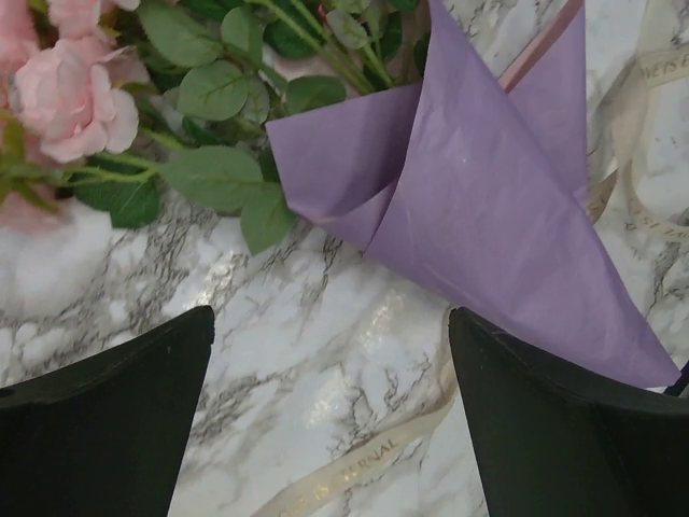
1. How far is pixel column 553, row 461 from where the picture was taken in mm? Return JSON.
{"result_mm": 76}
2. Give me the range from the camera to pixel column 621, row 55. Use mm. Return JSON.
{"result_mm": 306}
3. What's the distance between pixel column 345, row 131 and pixel column 600, row 103 in mm? Return JSON.
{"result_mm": 206}
